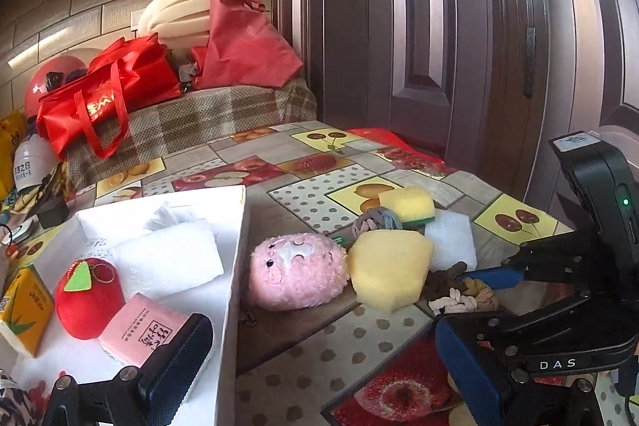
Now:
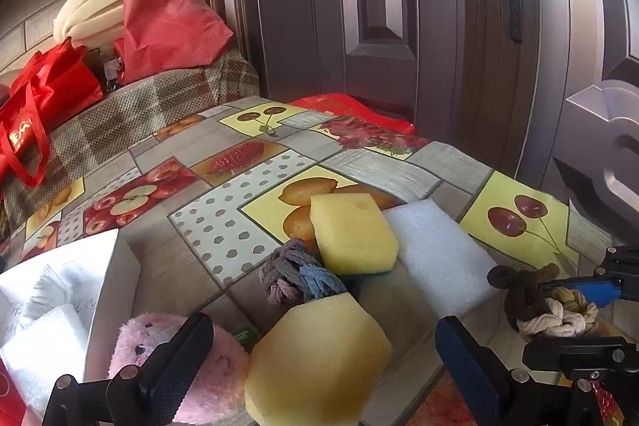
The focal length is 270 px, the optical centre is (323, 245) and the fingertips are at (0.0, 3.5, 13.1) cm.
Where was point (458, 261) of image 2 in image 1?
[467, 237]
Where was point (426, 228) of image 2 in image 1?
[447, 218]
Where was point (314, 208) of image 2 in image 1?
[381, 198]
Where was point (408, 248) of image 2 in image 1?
[433, 225]
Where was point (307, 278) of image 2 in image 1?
[385, 218]
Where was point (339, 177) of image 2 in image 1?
[394, 185]
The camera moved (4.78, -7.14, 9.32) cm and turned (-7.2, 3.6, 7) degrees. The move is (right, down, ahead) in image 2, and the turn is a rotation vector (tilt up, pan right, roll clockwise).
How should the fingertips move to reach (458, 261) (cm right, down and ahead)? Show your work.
In image 1: (467, 237)
Lens distortion: too large to triangulate
Depth ~ 15.3 cm
Right of the camera ~ 8.4 cm
Down from the camera ~ 1.0 cm
From the fingertips = (right, down, depth) - fingertips = (8.4, 1.0, 15.3) - (0.0, 3.5, 13.1) = (8.4, -2.5, 2.2) cm
Between the fingers? no
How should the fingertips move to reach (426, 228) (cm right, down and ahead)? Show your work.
In image 1: (447, 218)
Lens distortion: too large to triangulate
Depth ~ 17.4 cm
Right of the camera ~ 7.0 cm
Down from the camera ~ -1.2 cm
From the fingertips = (right, down, depth) - fingertips = (7.0, -1.2, 17.4) - (0.0, 3.5, 13.1) = (7.0, -4.7, 4.3) cm
Between the fingers? no
